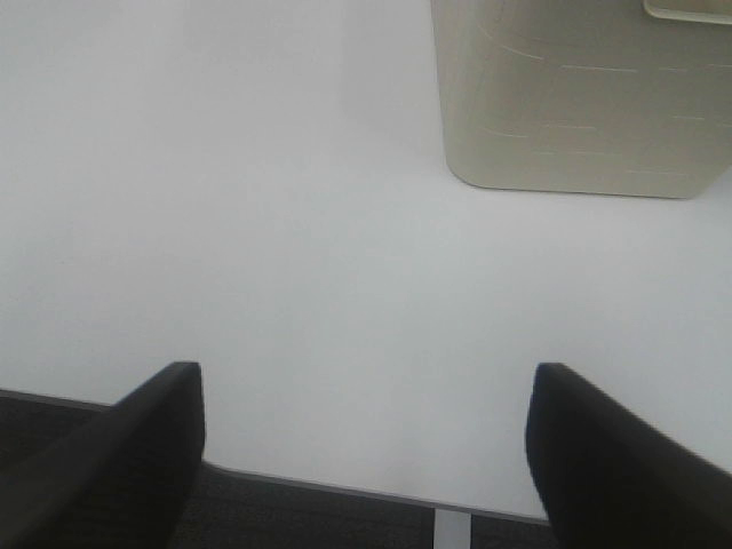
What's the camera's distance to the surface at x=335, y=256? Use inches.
Somewhere near 16.7 inches.
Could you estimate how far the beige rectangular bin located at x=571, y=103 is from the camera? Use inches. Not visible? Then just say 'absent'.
The camera is 14.7 inches from the beige rectangular bin located at x=571, y=103.
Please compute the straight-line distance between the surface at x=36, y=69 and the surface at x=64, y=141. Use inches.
3.7 inches or so.
